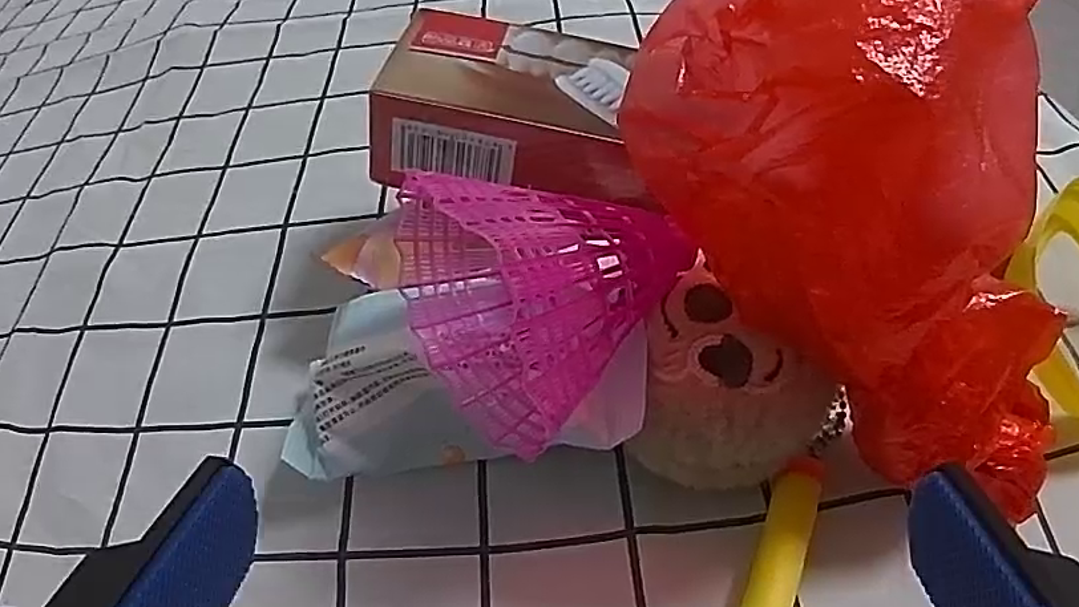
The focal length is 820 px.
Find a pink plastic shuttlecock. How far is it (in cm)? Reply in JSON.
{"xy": [528, 287], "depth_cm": 16.0}
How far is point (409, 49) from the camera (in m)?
0.245
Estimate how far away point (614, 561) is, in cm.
20.0
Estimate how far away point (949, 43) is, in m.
0.141
